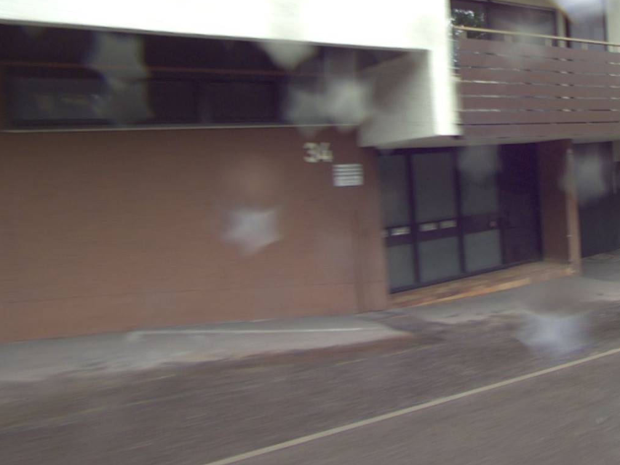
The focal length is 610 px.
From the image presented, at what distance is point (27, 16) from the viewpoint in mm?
5083

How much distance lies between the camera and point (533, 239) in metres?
11.0

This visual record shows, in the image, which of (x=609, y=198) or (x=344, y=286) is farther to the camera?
(x=609, y=198)

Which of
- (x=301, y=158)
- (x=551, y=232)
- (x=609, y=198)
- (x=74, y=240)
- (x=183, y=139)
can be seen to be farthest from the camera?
(x=609, y=198)

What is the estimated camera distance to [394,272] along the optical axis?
31.5ft

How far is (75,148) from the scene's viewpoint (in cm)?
691

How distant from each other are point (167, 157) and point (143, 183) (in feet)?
1.30

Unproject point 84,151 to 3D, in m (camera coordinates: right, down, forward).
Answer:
(-2.35, -0.84, 6.96)

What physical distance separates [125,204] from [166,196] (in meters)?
0.45

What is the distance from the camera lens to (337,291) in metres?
8.36

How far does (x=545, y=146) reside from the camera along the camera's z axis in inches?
428

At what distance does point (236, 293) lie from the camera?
773 centimetres

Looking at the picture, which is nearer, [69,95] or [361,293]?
[69,95]

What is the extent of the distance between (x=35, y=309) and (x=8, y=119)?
1.87 m

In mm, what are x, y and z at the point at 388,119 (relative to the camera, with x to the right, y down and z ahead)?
(1023, -1408, 7831)

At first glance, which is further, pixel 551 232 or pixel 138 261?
pixel 551 232

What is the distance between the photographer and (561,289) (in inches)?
369

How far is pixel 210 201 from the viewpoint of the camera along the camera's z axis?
24.8ft

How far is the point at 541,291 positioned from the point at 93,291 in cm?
632

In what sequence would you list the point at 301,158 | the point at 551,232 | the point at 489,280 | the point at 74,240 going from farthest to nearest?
the point at 551,232
the point at 489,280
the point at 301,158
the point at 74,240

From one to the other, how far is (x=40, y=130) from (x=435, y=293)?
18.2 ft

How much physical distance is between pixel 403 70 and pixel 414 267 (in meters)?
3.50

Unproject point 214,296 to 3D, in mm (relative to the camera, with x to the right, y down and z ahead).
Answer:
(-1098, 725, 7612)
